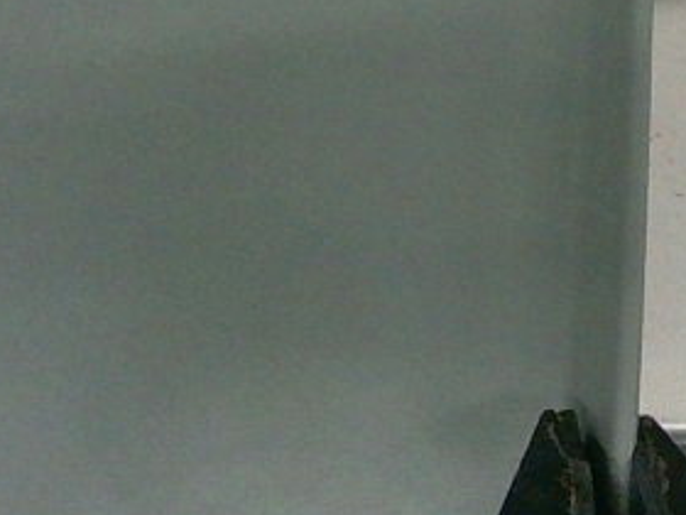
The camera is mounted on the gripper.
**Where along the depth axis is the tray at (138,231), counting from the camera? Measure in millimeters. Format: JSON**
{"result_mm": 127}

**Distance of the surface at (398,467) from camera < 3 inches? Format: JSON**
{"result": false}

